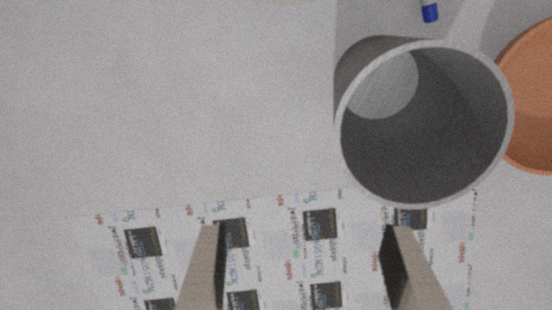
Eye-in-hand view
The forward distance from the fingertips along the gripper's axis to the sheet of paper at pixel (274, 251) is 129 mm.
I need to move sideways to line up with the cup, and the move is 81 mm right.
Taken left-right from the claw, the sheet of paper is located 8 mm left.
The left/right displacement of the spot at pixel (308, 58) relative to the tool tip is 15 mm right.
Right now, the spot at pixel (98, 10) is 209 mm from the gripper tips.
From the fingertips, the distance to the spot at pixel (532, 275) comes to 295 mm.
